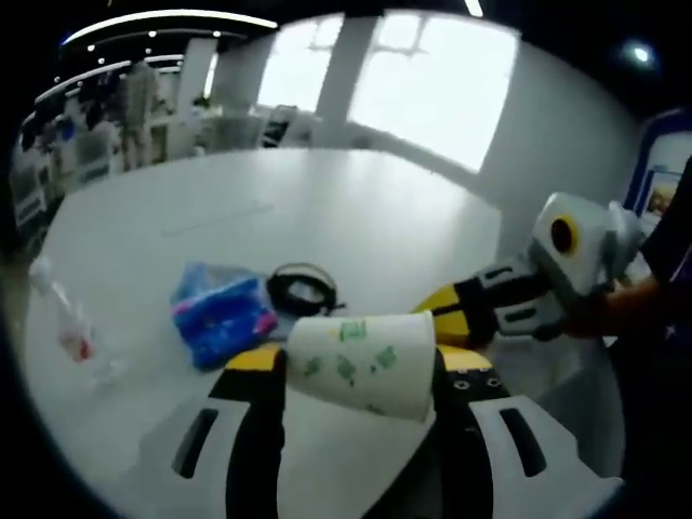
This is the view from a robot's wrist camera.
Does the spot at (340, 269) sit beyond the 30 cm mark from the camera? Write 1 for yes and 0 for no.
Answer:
1
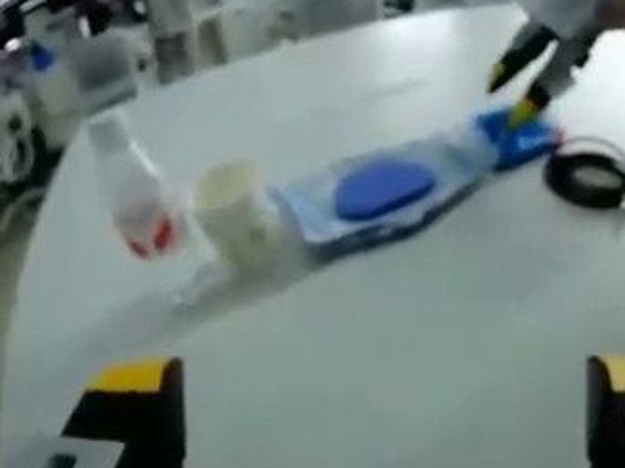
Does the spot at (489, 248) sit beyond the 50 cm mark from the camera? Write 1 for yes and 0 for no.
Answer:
0
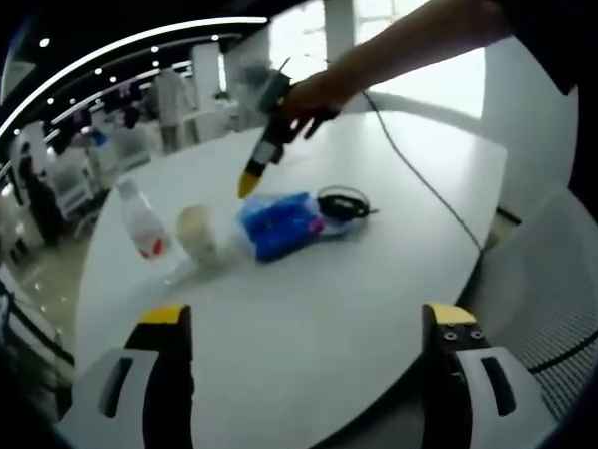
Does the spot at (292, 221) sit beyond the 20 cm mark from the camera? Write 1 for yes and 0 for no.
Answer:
1
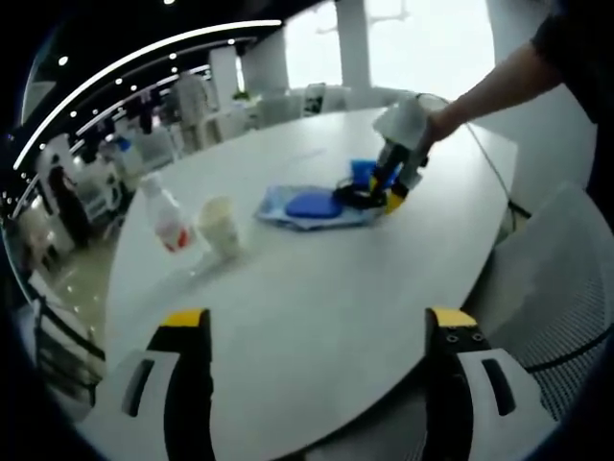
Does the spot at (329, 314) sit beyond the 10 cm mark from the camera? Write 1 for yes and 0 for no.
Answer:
1
